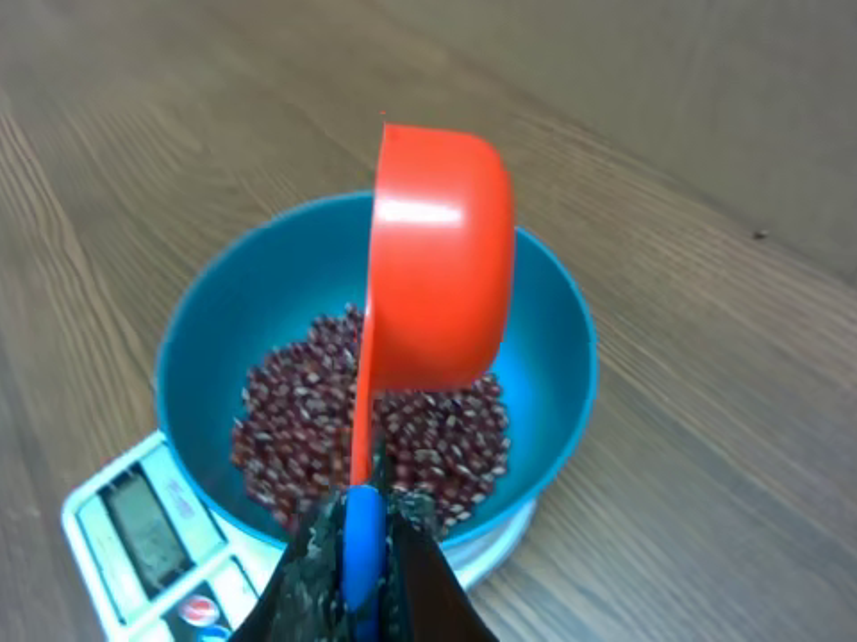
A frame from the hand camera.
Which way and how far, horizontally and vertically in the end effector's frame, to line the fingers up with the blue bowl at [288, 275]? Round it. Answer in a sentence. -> The alignment correction needed for the blue bowl at [288, 275] in the gripper frame is 5 centimeters left and 3 centimeters down.
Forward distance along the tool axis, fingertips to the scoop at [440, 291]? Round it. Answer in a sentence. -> The forward distance from the fingertips along the gripper's axis to the scoop at [440, 291] is 3 centimeters.
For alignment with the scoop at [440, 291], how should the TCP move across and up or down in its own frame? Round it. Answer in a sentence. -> To center the scoop at [440, 291] on the tool axis, the gripper moves 1 centimeter right and 3 centimeters up.
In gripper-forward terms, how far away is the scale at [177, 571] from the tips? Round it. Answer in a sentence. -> To be level with the scale, the gripper must still advance 12 centimeters.
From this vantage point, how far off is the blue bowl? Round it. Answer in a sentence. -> Relative to the camera, the blue bowl sits at a depth of 29 centimeters.
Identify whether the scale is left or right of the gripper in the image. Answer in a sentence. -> To center on the scale, the arm must translate left.
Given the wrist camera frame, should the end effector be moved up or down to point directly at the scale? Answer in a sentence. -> Per the wrist feed, pointing the jaws at the scale needs a move down.
